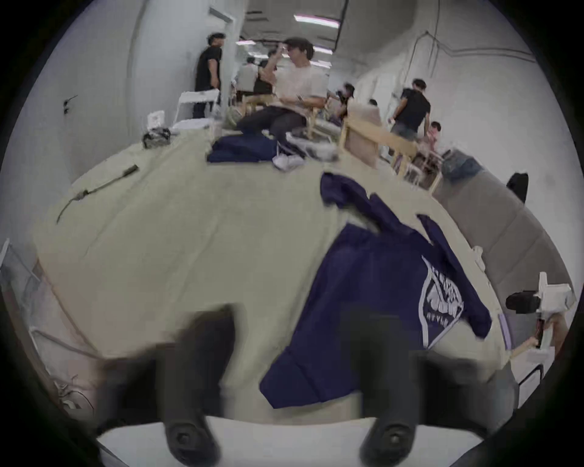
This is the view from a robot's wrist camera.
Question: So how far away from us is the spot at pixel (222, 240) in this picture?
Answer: The distance between the lens and the spot at pixel (222, 240) is 31.6 centimeters.

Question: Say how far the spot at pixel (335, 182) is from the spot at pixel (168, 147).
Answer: Between the spot at pixel (335, 182) and the spot at pixel (168, 147), the distance is 76.4 centimeters.

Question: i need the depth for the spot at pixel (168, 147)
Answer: The spot at pixel (168, 147) lies at roughly 61.1 centimeters from the camera.

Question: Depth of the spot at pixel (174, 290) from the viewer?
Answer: In camera coordinates, the spot at pixel (174, 290) has a depth of 22.2 centimeters.

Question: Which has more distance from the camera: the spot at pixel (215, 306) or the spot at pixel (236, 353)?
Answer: Comparing how far the spot at pixel (236, 353) and the spot at pixel (215, 306) are from the camera, the farther is the spot at pixel (215, 306).

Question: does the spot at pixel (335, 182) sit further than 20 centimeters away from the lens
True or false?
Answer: True

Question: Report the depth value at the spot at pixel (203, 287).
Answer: The scene depth at the spot at pixel (203, 287) is 24.1 centimeters.

